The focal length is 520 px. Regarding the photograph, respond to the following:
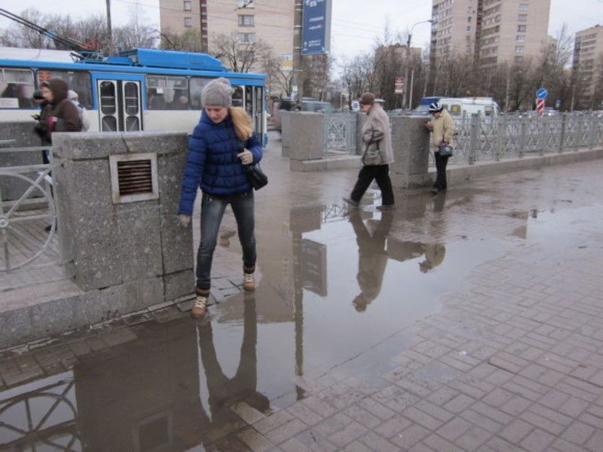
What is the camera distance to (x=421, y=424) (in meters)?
2.90

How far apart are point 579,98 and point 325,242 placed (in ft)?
255

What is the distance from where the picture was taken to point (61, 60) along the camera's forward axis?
14531 millimetres

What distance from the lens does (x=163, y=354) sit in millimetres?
3699

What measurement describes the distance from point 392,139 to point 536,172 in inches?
205

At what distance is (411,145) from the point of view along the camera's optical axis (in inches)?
388

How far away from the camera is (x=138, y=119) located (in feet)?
52.4

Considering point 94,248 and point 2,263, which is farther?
point 2,263

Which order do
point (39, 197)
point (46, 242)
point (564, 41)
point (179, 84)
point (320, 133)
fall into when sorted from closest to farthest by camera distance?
point (46, 242), point (39, 197), point (320, 133), point (179, 84), point (564, 41)

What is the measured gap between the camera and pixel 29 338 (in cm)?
378

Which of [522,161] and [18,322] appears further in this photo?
[522,161]

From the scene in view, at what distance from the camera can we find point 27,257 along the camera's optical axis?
5.09 meters

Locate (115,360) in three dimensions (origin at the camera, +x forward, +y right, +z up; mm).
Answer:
(3582, -1276, -927)

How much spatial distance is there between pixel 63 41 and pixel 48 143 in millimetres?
9361

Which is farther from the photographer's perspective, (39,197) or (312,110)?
(312,110)

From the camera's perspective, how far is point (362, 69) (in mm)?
57906

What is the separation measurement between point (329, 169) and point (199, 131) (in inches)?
355

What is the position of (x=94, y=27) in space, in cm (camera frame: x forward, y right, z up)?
(4884, -1934, 1864)

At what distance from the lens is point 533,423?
2910 millimetres

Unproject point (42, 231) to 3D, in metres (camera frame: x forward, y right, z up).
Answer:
(6.05, -3.01, -0.06)

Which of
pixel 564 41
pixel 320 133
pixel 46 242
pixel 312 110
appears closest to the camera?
pixel 46 242

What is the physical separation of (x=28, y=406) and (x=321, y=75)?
5755 cm

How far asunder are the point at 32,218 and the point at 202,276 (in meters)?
1.38
